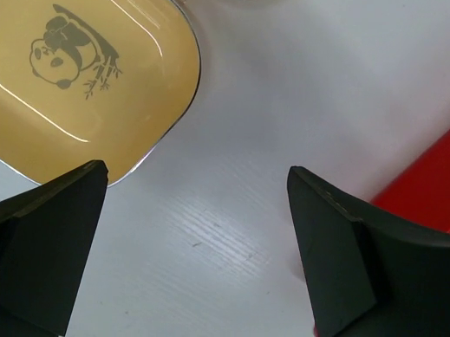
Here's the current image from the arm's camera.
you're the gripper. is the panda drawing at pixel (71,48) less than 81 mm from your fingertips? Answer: no
